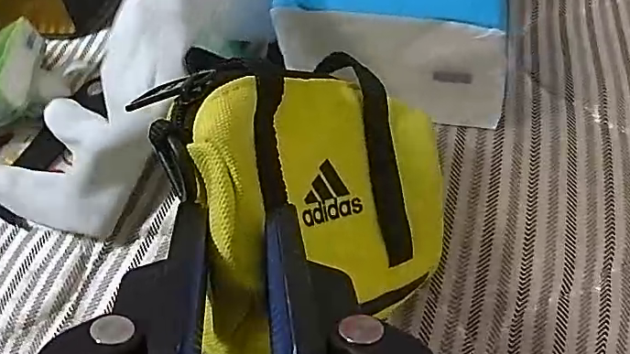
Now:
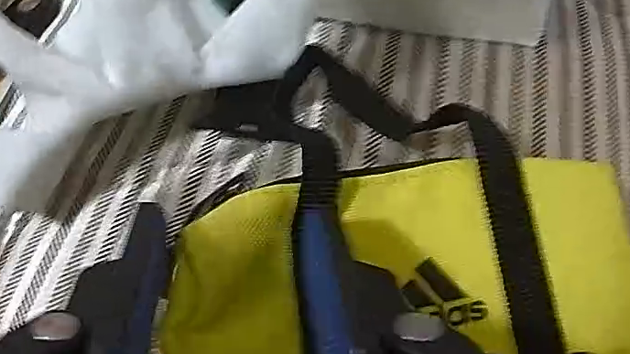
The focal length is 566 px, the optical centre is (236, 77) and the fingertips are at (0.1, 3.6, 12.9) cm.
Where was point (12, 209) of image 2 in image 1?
[93, 250]
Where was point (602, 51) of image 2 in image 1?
[550, 130]
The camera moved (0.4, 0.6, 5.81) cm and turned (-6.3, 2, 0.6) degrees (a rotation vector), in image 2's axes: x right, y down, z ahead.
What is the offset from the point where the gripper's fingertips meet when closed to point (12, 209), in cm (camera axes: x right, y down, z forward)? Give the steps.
In image 1: (93, 250)
Lens distortion: too large to triangulate
Estimated depth ~ 15.8 cm
Right of the camera ~ -6.8 cm
Down from the camera ~ 4.0 cm
Offset = (right, down, depth) - fingertips = (-6.8, 4.0, 15.8) - (0.1, 3.6, 12.9) = (-6.9, 0.4, 2.9) cm
Is that point where the fingertips would close? no
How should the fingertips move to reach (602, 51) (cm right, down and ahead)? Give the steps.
In image 1: (550, 130)
Lens distortion: too large to triangulate
Estimated depth ~ 15.7 cm
Right of the camera ~ 12.0 cm
Down from the camera ~ -0.9 cm
Offset = (right, down, depth) - fingertips = (12.0, -0.9, 15.7) - (0.1, 3.6, 12.9) = (11.9, -4.5, 2.8) cm
Is that point where the fingertips would close? no
